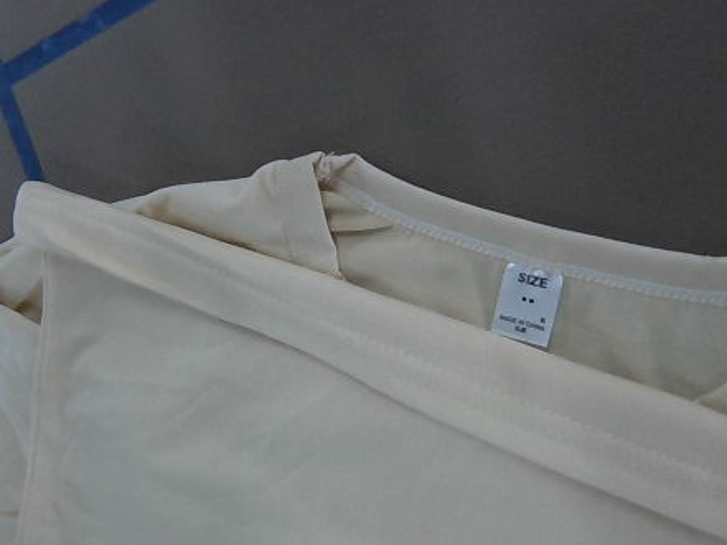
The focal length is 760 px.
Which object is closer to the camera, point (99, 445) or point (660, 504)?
point (660, 504)

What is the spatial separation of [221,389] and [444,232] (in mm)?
115

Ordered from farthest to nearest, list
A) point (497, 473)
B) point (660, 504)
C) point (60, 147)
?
1. point (60, 147)
2. point (497, 473)
3. point (660, 504)

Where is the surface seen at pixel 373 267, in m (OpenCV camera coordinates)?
(0.004, -0.002, 0.286)

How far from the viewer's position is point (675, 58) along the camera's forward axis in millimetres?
240

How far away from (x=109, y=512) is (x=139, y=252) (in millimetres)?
127

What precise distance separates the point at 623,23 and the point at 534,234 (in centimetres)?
7.2

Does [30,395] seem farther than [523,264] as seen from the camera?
Yes

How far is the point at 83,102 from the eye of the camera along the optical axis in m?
0.32

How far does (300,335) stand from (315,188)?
5.8 centimetres

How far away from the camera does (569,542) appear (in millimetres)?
274

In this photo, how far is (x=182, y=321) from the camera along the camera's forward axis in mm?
313

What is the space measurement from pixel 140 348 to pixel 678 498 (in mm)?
215

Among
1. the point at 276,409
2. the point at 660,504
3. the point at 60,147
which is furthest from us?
the point at 60,147

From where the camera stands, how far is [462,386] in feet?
0.89

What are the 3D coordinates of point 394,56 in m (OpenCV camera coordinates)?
(0.011, -0.076, 0.270)

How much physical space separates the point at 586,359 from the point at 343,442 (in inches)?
3.86

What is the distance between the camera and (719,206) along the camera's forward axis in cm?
24.2

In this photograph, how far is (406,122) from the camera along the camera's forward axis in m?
0.27

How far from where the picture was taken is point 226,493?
321 millimetres

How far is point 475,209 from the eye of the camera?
0.27 m

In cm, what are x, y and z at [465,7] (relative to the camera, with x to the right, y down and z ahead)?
(3.4, -8.9, 25.9)

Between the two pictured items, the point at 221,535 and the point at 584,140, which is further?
the point at 221,535
